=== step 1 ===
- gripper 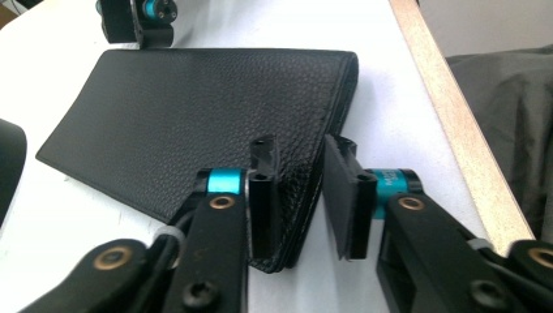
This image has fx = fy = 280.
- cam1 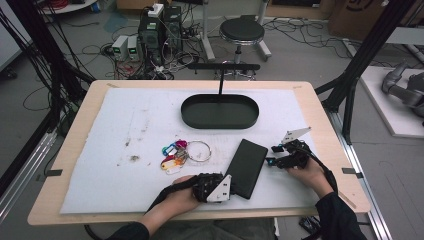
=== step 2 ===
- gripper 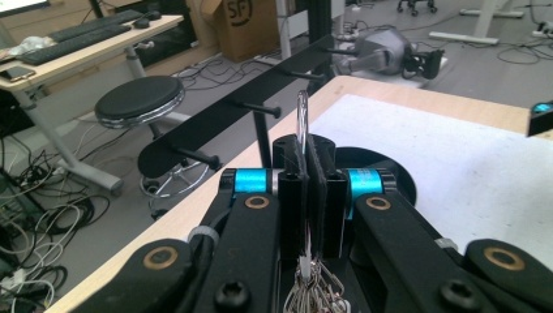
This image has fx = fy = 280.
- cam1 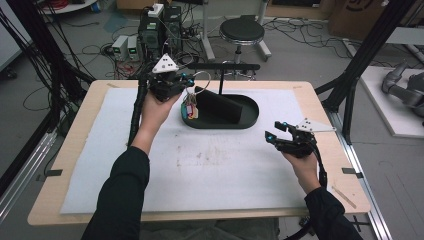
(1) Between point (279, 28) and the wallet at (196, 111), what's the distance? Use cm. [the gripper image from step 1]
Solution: 7.3
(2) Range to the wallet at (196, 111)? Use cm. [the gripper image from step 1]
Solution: 13.9
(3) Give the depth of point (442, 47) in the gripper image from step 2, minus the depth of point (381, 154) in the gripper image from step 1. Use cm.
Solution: 213.8
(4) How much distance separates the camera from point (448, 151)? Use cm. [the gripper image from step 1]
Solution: 10.3
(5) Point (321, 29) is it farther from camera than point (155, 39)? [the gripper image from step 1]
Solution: no
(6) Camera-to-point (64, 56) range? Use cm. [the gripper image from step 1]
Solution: 28.3
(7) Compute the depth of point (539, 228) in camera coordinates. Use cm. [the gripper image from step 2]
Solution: 30.6
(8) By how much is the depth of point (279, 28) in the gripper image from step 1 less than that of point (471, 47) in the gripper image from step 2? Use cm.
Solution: 202.9
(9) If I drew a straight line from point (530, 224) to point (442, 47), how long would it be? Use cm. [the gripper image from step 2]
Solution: 240.0
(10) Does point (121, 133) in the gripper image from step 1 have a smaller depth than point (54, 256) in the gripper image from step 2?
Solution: yes
